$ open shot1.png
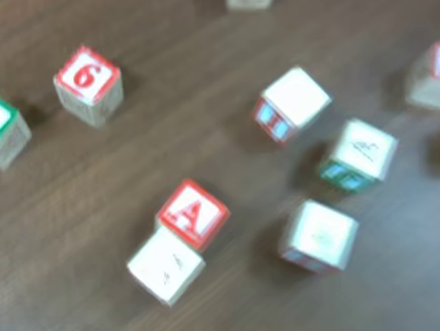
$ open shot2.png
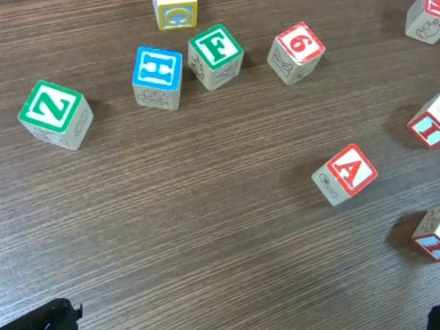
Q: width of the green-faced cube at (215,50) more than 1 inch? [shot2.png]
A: Yep.
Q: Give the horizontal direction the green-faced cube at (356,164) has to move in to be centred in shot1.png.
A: left
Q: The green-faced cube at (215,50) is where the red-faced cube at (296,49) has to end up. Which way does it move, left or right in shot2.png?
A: left
